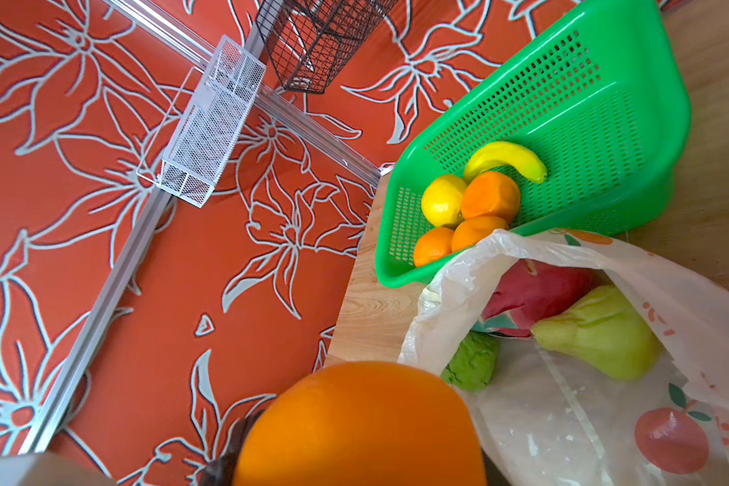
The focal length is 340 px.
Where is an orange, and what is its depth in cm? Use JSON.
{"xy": [361, 485], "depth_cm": 7.0}
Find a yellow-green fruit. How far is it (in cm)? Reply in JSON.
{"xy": [601, 331], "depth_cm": 27.0}
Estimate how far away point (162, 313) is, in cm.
63.9
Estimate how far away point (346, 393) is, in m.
0.084
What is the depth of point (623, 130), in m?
0.381
